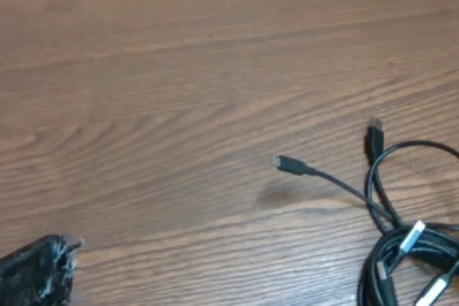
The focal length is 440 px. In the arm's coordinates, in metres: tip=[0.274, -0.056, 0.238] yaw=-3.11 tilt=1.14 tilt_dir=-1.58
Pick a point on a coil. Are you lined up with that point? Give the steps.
Coil: at (428, 261)
Where the gripper would land, going straight down: below the image
Error right in the image ≈ 0.136 m
Error up in the image ≈ 0.094 m
Image right, in the arm's axes = (cos(yaw), sin(yaw)) = (cos(-3.11), sin(-3.11)) = (-1.000, -0.032)
Image up, in the arm's axes = (-sin(yaw), cos(yaw)) = (0.032, -1.000)
Move = error right × image right + error up × image up = 0.136 × (-1.000, -0.032) + 0.094 × (0.032, -1.000) = (-0.133, -0.098) m
Goal = tip + move = (0.274, -0.056) + (-0.133, -0.098) = (0.141, -0.154) m
Length of the move = √((-0.133)² + (-0.098)²) = 0.165 m
Lined up (within 0.02 m)? 0.165 ≥ 0.02, so no
